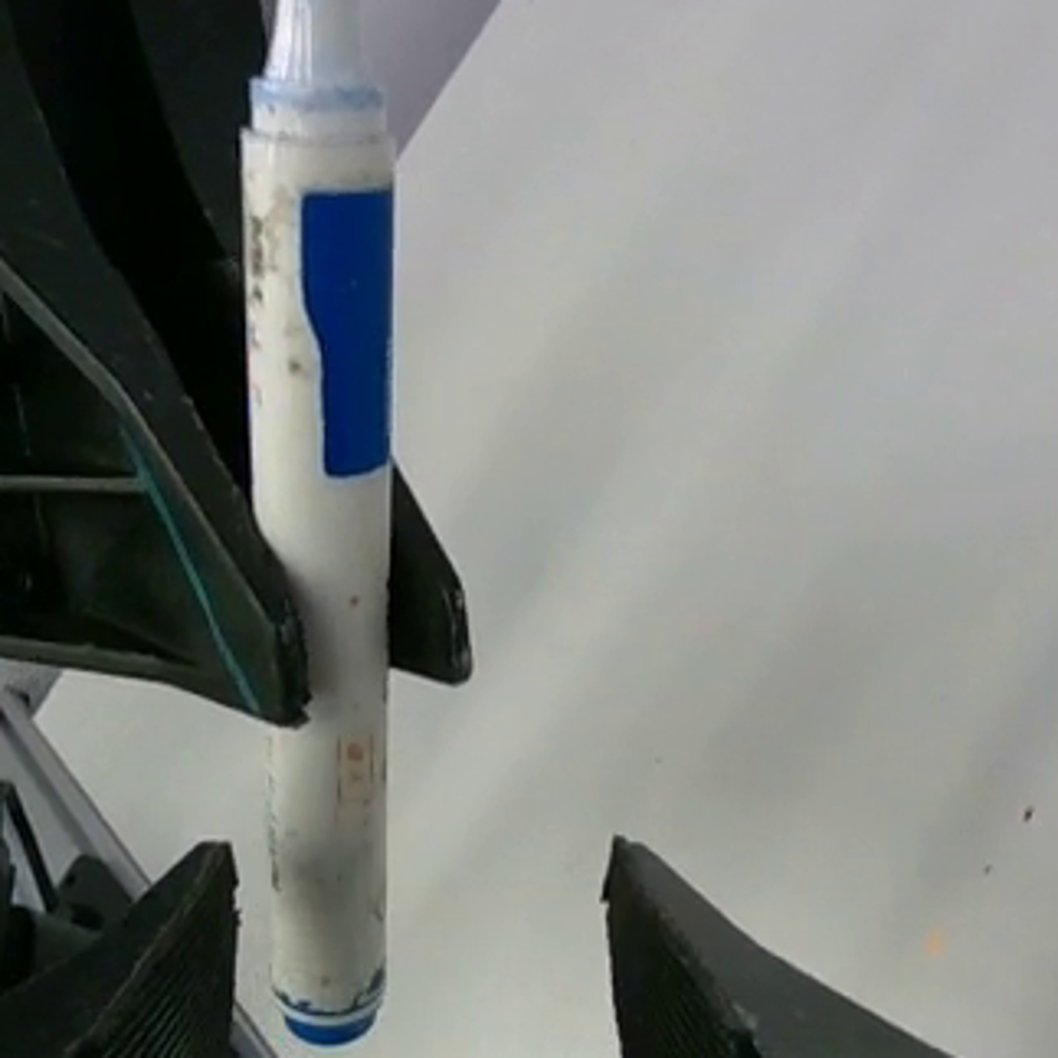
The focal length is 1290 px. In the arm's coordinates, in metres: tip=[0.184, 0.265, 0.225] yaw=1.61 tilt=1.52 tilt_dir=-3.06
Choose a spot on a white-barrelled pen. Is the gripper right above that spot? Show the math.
White-barrelled pen: pixel (316, 155)
Where the gripper would land: (419, 876)
Gap right in the picture ~ 0.040 m, ignoring height (the point only appears left of the landing spot because of the viewpoint)
Gap up in the picture ~ 0.034 m
Picture right, in the arm's axes = (cos(yaw), sin(yaw)) = (cos(1.61), sin(1.61)) = (-0.039, 0.999)
Picture up, in the arm's axes = (-sin(yaw), cos(yaw)) = (-0.999, -0.039)
Move = gap right * picture right + gap up * picture up = 0.040 * (-0.039, 0.999) + 0.034 * (-0.999, -0.039) = (-0.036, 0.039) m
New position = tip + move = (0.184, 0.265) + (-0.036, 0.039) = (0.148, 0.304) m
Length of the move = sqrt((-0.036)**2 + 0.039**2) = 0.053 m
Lined up (within 0.02 m)? 0.053 >= 0.02, so no
